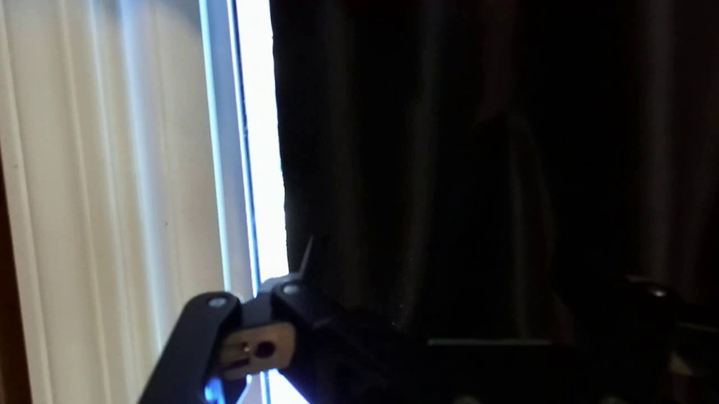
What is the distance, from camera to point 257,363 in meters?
0.114

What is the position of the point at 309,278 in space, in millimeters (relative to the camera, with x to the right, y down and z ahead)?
(-16, 23, 125)

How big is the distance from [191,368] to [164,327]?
20.4cm

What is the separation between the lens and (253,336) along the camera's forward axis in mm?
111

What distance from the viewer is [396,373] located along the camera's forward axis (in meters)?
0.077

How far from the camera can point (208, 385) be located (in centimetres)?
8.2

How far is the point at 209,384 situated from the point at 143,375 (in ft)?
0.712

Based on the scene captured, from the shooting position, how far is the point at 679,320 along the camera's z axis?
106 mm

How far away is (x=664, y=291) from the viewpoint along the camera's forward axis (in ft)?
0.375

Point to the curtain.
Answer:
(460,169)

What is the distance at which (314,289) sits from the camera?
11.7 cm

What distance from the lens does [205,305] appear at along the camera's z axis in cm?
10.5

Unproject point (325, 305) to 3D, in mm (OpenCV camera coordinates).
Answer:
(-9, 26, 107)
